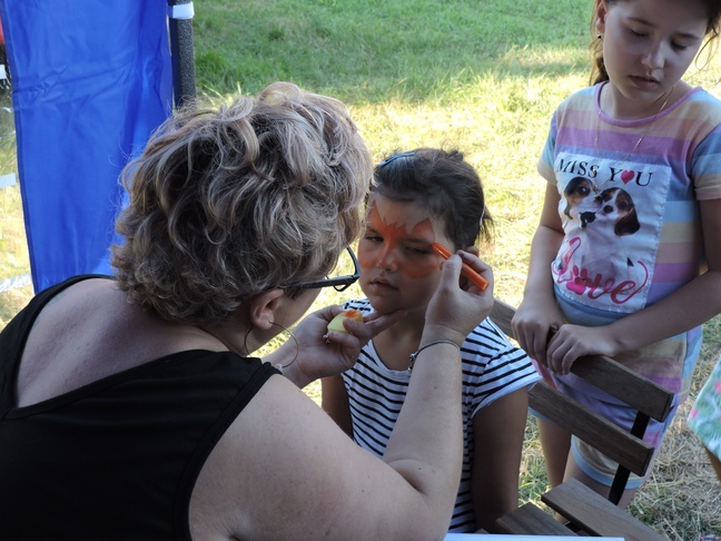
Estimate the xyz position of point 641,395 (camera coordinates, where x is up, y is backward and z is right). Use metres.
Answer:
(-0.24, -1.53, 0.53)

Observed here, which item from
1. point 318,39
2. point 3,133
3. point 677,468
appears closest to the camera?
point 3,133

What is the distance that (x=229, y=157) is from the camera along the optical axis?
3.65 feet

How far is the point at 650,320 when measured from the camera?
1.68 metres

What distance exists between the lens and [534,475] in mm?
2655

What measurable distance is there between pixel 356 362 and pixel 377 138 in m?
3.30

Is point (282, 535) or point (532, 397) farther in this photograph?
point (532, 397)

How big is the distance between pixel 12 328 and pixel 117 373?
0.91ft

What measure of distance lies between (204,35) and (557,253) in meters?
5.35

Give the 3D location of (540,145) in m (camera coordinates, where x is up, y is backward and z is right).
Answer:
(0.75, -4.87, 1.08)

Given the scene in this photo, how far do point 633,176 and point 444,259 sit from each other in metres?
0.46

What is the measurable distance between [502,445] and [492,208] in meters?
2.85

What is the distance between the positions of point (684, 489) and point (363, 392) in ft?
4.92

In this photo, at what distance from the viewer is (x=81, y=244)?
2541 mm

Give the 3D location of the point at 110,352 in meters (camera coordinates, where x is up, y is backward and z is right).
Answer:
(-0.11, -1.12, -0.34)

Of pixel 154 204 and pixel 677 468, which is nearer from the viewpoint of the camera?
pixel 154 204

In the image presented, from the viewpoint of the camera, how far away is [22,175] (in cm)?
233

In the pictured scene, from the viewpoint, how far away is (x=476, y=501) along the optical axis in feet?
5.10

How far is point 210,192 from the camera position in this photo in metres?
1.09

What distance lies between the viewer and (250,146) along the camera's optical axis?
110 cm

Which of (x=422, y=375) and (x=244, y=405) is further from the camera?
(x=422, y=375)

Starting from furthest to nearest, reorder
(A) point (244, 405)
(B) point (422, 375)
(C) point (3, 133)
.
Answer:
1. (C) point (3, 133)
2. (B) point (422, 375)
3. (A) point (244, 405)

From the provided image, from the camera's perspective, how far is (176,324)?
45.5 inches
